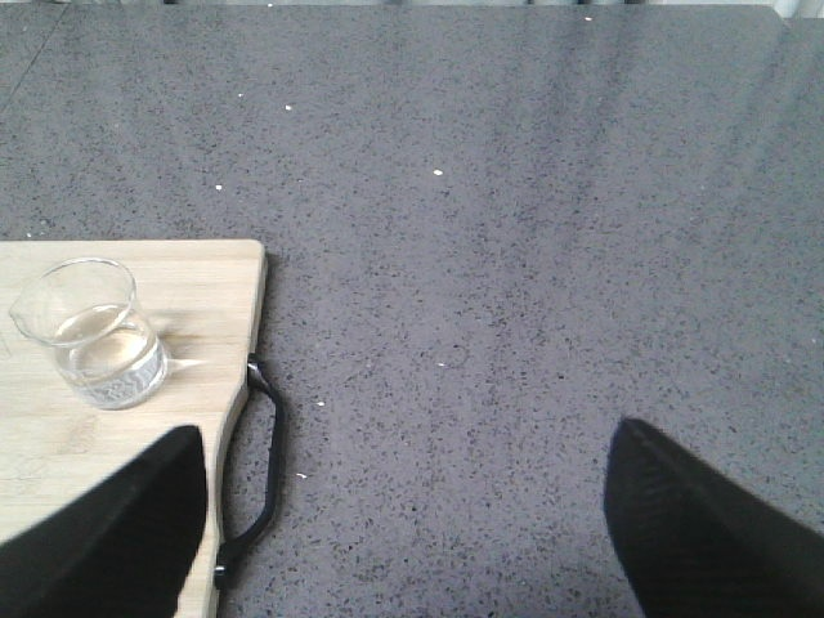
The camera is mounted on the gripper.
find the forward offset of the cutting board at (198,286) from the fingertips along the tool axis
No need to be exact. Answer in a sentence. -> Projected onto the approach axis, the distance from the fingertips to the cutting board at (198,286) comes to 24 centimeters.
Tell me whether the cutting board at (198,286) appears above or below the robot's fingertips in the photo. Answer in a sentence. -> The cutting board at (198,286) appears above the robot's fingertips in the photo.
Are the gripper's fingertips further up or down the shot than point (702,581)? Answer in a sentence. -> In the shot, the gripper's fingertips appear further up.
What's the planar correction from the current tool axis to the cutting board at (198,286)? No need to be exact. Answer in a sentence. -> To center the cutting board at (198,286) on the tool axis, the gripper moves 12 centimeters left and 5 centimeters down.
